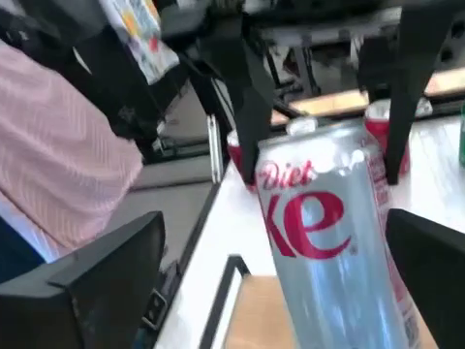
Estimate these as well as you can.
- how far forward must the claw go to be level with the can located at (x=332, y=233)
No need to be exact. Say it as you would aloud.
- Twenty-one millimetres.
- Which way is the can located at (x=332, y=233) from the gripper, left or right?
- Right.
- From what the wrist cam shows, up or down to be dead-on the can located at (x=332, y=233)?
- Down.
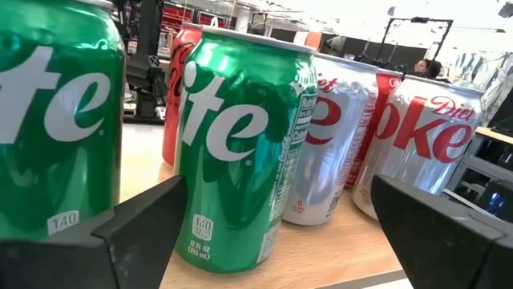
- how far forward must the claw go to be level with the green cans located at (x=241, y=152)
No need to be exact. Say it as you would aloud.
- Eight millimetres.
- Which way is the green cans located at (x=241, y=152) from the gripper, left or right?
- Left.
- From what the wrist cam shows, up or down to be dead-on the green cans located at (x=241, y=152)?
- Up.
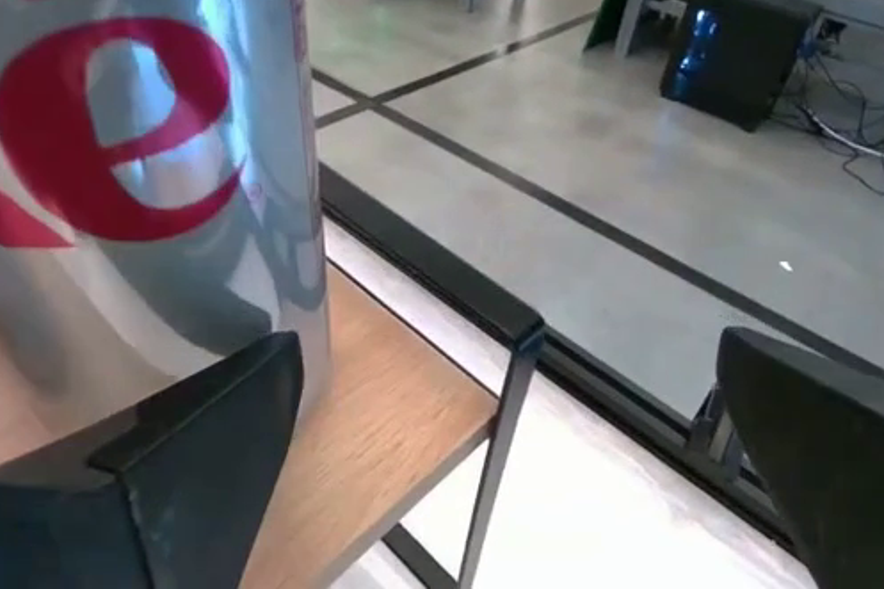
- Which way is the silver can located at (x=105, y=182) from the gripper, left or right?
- Left.
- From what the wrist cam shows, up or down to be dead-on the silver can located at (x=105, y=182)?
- Up.
